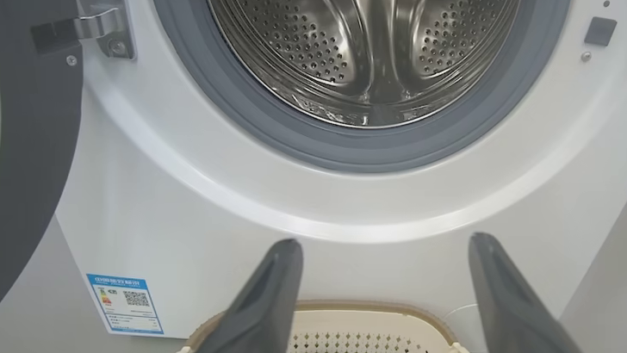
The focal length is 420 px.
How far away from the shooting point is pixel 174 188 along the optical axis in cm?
43.6

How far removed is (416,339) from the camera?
0.489 m

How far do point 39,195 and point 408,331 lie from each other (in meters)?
0.376

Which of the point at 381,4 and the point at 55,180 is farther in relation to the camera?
the point at 381,4

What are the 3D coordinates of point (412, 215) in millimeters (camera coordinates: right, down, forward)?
(105, 42, 444)

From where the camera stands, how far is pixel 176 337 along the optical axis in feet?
1.923

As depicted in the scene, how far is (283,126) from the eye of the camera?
404 millimetres

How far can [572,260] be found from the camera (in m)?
0.439

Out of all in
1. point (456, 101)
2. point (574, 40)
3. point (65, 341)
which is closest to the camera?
point (574, 40)

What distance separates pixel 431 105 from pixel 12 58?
0.314 m

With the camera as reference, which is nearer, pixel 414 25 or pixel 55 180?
pixel 55 180

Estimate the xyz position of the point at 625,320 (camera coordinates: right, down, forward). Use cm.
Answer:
(49.8, 23.5, 61.0)

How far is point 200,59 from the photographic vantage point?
14.60 inches

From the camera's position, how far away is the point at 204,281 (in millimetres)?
513

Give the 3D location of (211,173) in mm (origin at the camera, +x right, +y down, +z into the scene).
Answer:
(-95, -3, 440)

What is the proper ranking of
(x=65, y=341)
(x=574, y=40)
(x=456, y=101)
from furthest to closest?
(x=65, y=341) > (x=456, y=101) > (x=574, y=40)

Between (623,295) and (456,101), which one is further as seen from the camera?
(623,295)

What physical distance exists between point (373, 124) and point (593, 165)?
8.50 inches

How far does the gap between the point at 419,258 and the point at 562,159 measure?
0.601ft

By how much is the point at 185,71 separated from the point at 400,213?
0.241 metres

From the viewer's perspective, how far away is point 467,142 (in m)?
0.387

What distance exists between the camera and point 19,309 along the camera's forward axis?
65.4 centimetres
